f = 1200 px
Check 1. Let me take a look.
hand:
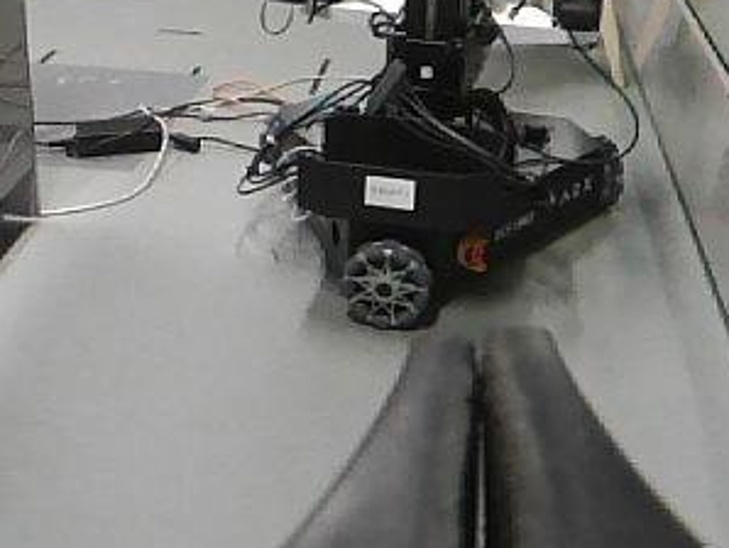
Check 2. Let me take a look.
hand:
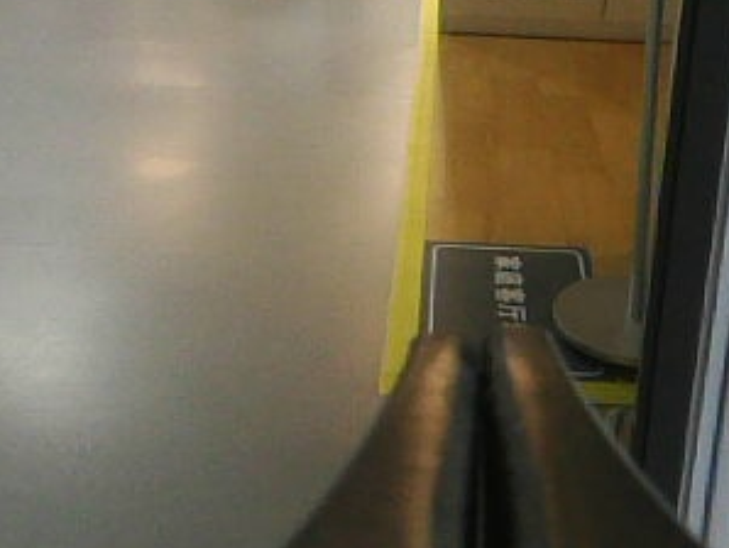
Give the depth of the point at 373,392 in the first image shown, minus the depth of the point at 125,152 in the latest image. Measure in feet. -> -2.7 ft
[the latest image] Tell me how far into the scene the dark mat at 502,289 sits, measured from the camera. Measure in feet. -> Around 6.9 ft
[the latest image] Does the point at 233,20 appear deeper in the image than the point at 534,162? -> Yep
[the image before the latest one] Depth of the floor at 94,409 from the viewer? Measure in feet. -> Around 5.8 ft
